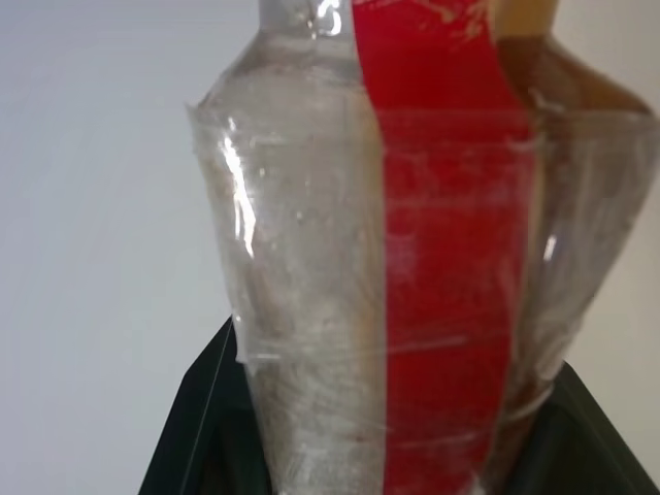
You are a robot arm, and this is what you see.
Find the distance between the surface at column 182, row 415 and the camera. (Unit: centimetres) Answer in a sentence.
The surface at column 182, row 415 has a depth from the camera of 6.4 cm.
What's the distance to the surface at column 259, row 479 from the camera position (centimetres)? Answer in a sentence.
From the viewpoint of this photo, the surface at column 259, row 479 is 6.3 cm away.
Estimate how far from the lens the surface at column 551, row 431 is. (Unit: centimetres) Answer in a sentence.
The depth of the surface at column 551, row 431 is 6.8 cm.
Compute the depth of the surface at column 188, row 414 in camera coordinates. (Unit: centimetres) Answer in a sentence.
The depth of the surface at column 188, row 414 is 6.3 cm.
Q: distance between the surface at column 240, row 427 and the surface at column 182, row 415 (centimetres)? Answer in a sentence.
Measured point to point, the surface at column 240, row 427 and the surface at column 182, row 415 are 1.0 cm apart.
